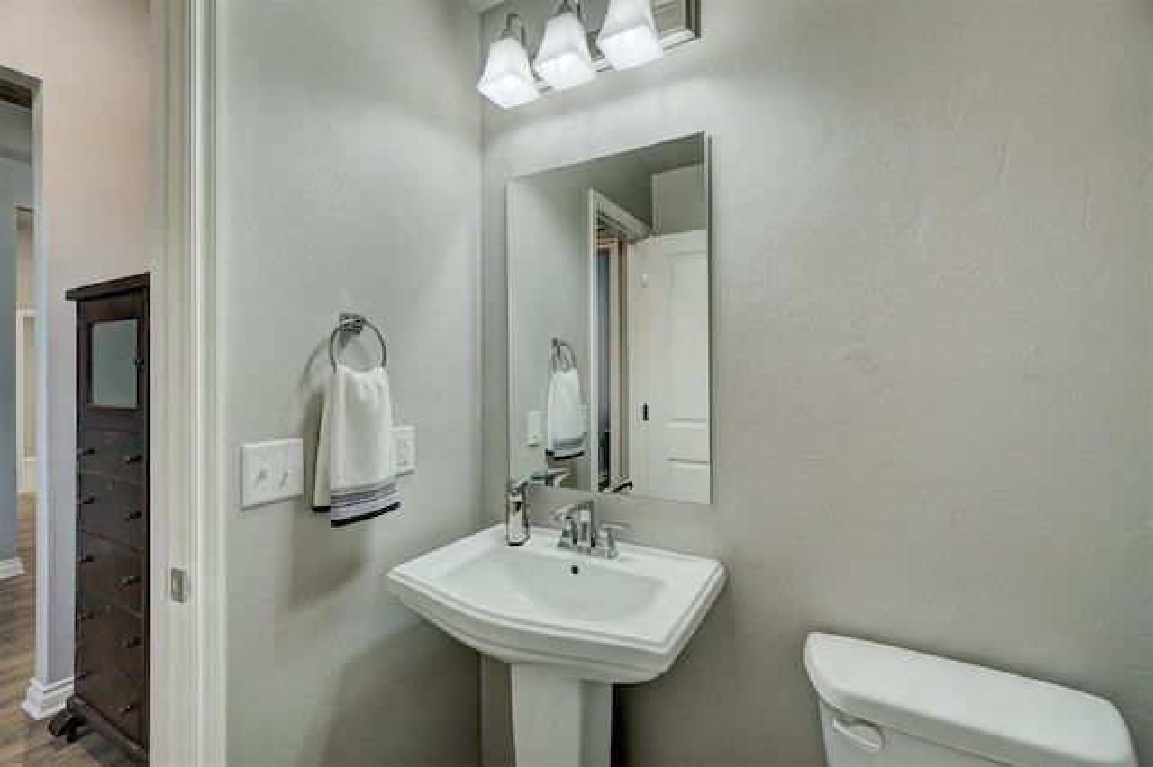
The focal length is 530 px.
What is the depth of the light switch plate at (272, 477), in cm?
103.6
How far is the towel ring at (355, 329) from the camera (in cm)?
118.3
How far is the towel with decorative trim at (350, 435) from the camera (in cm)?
111.2
